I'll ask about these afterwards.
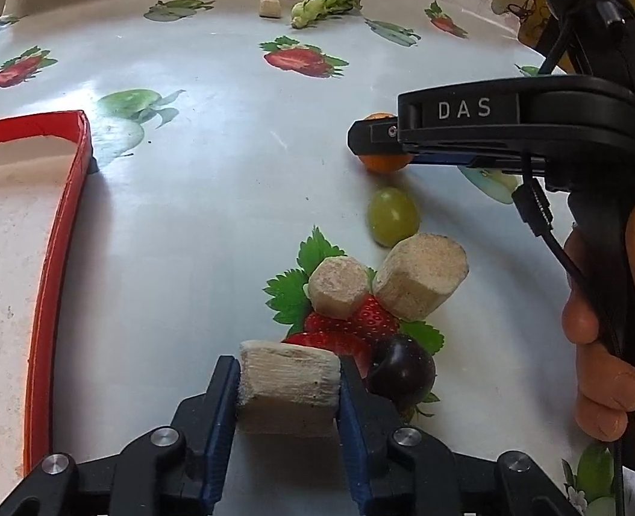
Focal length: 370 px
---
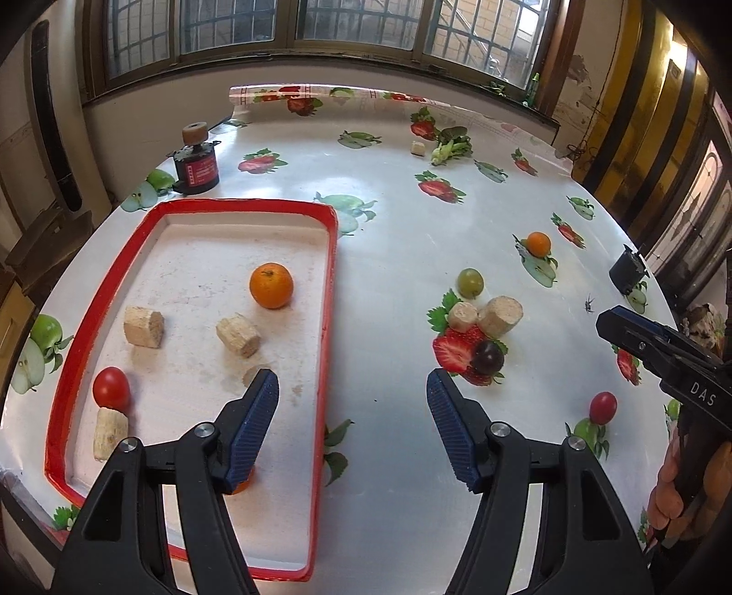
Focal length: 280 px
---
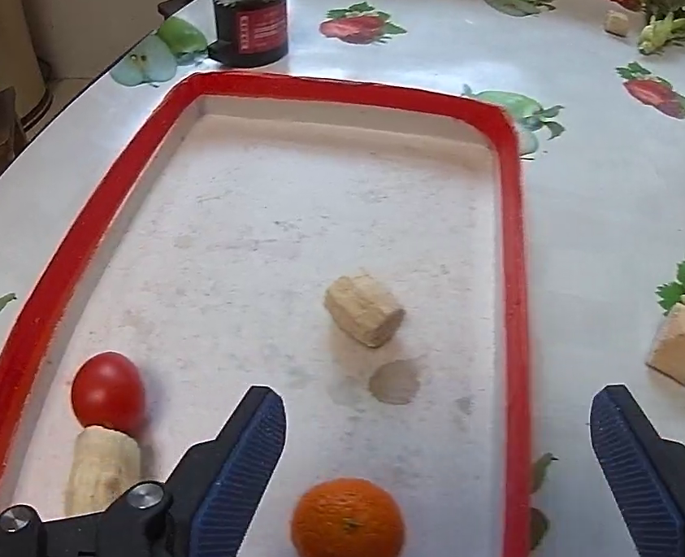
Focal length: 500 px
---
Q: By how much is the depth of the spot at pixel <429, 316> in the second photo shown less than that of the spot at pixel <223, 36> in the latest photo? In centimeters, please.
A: 10.4
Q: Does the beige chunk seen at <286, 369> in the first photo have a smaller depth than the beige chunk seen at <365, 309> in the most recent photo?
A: yes
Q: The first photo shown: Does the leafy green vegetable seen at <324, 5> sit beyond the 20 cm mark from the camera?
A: yes
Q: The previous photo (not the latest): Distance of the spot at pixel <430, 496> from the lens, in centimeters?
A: 14.8
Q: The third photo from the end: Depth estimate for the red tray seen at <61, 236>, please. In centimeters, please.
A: 12.3
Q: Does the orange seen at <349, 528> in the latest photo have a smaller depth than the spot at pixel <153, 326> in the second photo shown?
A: yes
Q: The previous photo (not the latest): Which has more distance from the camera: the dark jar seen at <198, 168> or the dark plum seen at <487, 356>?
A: dark jar
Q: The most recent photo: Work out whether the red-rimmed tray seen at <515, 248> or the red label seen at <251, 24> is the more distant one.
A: red label
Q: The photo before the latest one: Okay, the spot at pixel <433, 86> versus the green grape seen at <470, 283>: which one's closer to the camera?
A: green grape seen at <470, 283>
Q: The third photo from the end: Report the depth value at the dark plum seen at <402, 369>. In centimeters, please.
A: 12.6
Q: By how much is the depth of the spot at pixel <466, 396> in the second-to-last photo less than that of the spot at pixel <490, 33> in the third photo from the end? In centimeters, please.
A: 34.9
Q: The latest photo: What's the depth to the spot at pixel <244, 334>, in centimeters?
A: 21.6
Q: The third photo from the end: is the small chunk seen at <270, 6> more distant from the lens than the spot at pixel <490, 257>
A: yes
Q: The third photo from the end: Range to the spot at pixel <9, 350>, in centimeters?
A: 10.9
